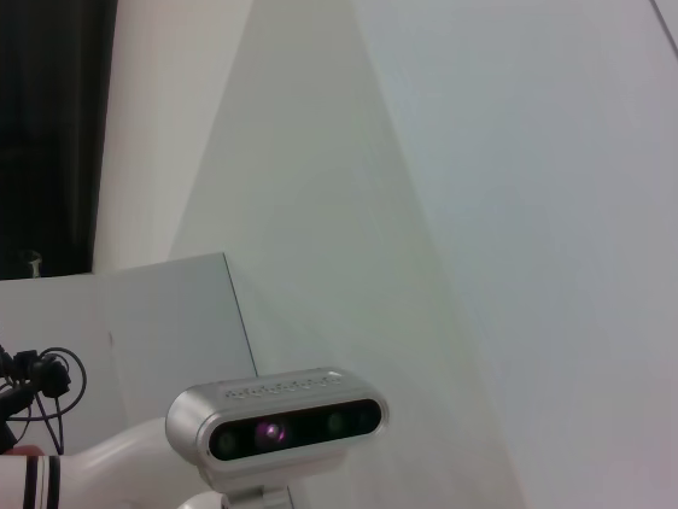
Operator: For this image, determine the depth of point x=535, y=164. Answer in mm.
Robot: approximately 656 millimetres
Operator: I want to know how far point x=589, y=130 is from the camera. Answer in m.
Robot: approximately 0.588 metres
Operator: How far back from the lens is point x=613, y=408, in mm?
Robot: approximately 640 millimetres
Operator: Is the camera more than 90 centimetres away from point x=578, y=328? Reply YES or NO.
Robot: NO
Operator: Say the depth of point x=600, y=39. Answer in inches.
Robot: approximately 22.0 inches
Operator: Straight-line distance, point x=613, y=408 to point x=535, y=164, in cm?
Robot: approximately 22.7 centimetres
